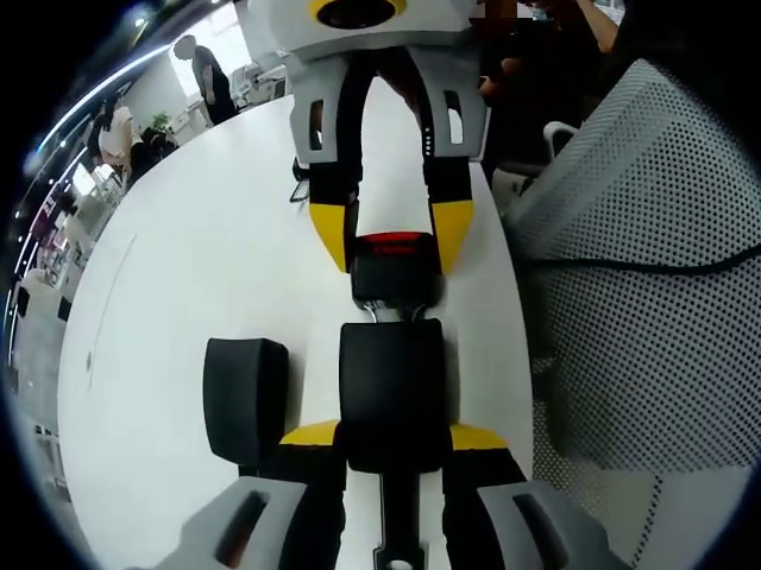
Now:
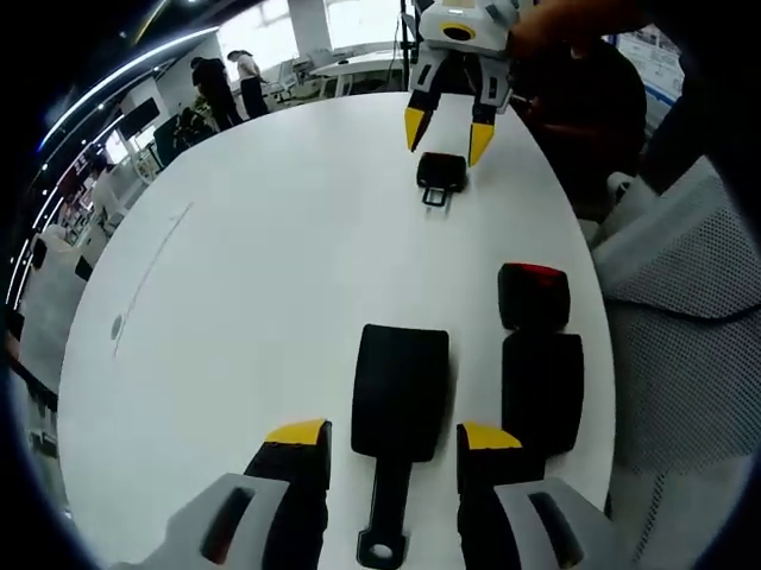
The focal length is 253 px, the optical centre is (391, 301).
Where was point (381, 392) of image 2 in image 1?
[217, 399]
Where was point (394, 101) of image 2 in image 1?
hidden
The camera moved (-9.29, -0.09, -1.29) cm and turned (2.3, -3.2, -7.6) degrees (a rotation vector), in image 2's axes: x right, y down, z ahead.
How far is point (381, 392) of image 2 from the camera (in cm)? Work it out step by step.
Match in image 1: (217, 399)
Lens distortion: too large to triangulate
Depth by eye ≈ 12.5 cm
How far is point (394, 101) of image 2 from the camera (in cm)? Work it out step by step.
Match in image 1: hidden, so can't triangulate
Depth by eye ≈ 42.3 cm
